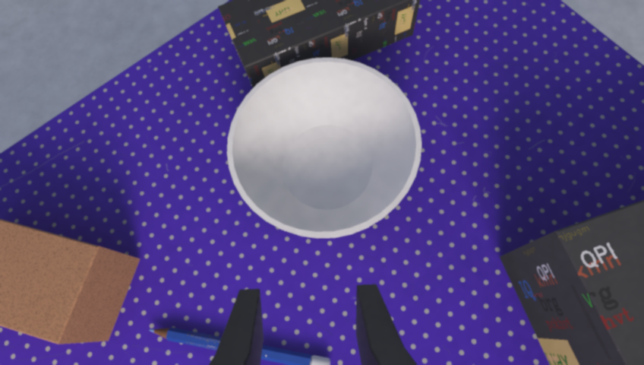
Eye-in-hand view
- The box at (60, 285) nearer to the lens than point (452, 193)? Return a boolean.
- true
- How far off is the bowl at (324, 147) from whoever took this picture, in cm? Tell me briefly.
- Roughly 29.8 cm from the viewpoint.
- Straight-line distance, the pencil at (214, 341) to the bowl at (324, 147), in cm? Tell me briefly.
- Best guess: 14.2 cm.
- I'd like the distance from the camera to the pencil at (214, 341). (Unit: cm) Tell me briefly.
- 25.9 cm or so.
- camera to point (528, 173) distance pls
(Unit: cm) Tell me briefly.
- Roughly 28.7 cm.
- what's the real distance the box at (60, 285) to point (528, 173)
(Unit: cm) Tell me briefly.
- Close to 29.1 cm.
